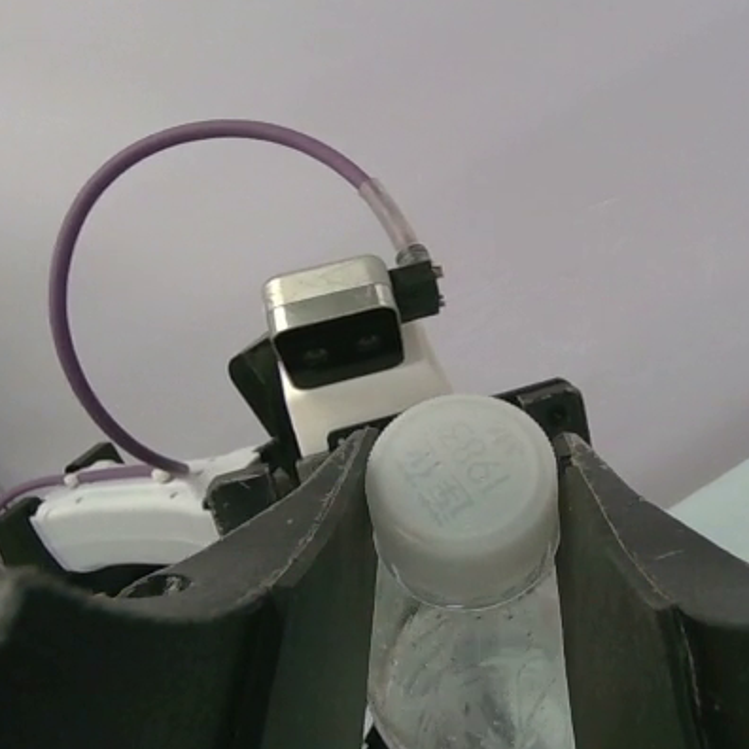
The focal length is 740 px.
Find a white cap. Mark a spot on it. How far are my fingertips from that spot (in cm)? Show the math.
Where the fingertips would meet: at (467, 449), depth ≈ 14.9 cm
White cap: at (462, 470), depth ≈ 12.3 cm
Forward = object depth − fingertip depth = 12.3 − 14.9 = -2.6 cm
Right of the fingertips ≈ -0.1 cm
Down from the fingertips ≈ 0.0 cm
Distance = √(forward² + right² + down²) = √((-2.6)² + (-0.1)² + 0.0²) = 2.6 cm
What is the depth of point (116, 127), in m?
0.678
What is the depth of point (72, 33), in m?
0.651
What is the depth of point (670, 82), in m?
0.793
